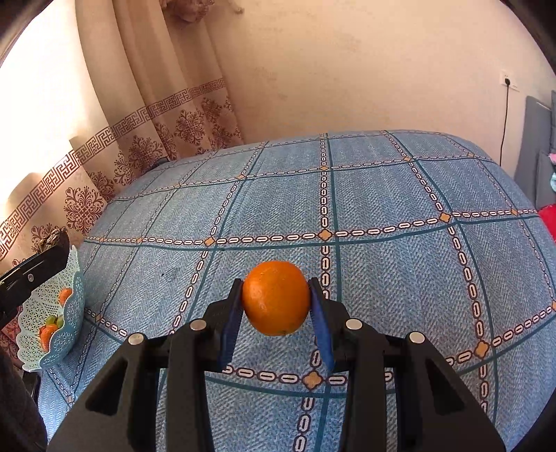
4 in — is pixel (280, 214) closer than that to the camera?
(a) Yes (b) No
b
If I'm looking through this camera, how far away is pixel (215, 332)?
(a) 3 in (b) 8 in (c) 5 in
a
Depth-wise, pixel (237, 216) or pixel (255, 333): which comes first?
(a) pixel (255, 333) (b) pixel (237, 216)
a
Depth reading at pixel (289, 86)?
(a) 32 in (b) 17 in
a
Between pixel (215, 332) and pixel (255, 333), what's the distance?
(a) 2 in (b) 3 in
b
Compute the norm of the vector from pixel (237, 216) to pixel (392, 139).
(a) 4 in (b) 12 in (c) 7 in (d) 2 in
b
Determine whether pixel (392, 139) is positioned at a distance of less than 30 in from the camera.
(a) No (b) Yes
b
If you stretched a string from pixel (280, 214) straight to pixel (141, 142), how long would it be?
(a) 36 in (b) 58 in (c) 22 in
c
